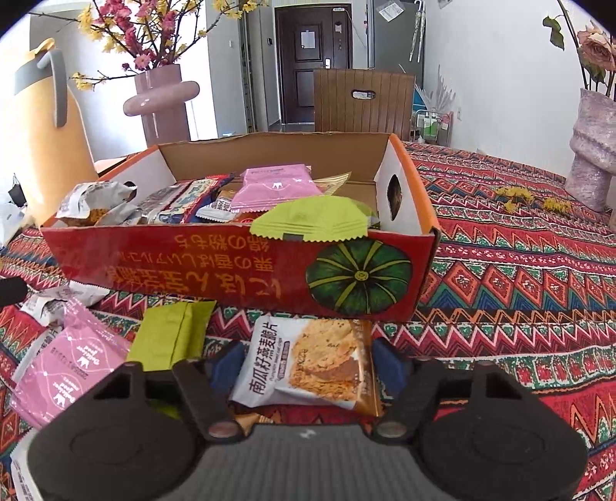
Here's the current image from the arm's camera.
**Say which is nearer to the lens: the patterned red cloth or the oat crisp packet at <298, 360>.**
the oat crisp packet

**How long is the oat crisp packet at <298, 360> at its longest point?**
56 mm

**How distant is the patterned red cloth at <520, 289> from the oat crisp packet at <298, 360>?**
203 mm

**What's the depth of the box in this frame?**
165 mm

